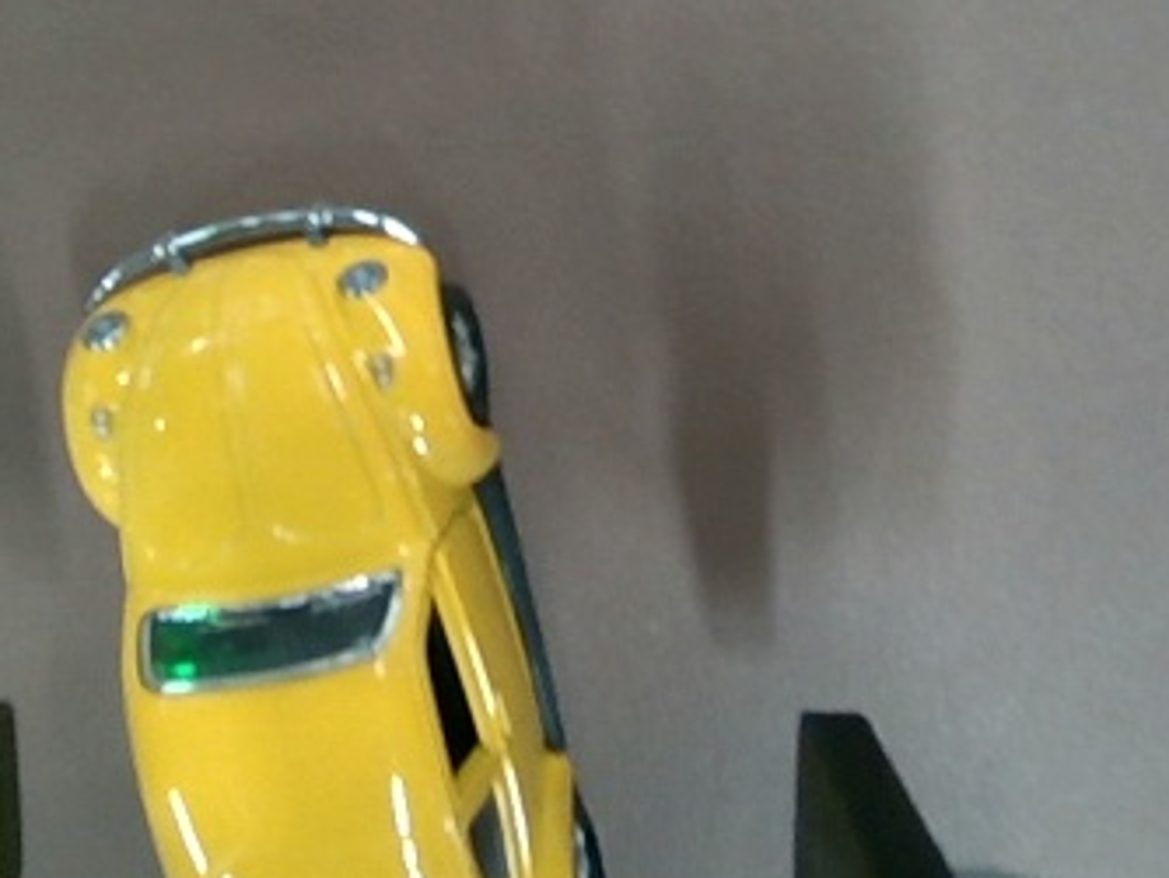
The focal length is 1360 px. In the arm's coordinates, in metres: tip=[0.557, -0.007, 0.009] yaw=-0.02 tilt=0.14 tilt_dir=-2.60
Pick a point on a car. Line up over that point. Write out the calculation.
Car: pixel (355, 778)
Spot straight below the gripper: (420, 743)
Error right in the image ≈ -0.001 m
Error up in the image ≈ 0.012 m (measured in the arm's xy plane; from this camera angle, the point appears below the landing spot)
Image right, in the arm's axes = (cos(yaw), sin(yaw)) = (cos(-0.02), sin(-0.02)) = (1.000, -0.020)
Image up, in the arm's axes = (-sin(yaw), cos(yaw)) = (0.020, 1.000)
Move = error right · image right + error up · image up = -0.001 · (1.000, -0.020) + 0.012 · (0.020, 1.000) = (-0.001, 0.012) m
Target = tip + move = (0.557, -0.007) + (-0.001, 0.012) = (0.556, 0.005) m
Length of the move = √((-0.001)² + 0.012²) = 0.012 m
Lined up before the move (within 0.02 m)? 0.012 < 0.02, so yes
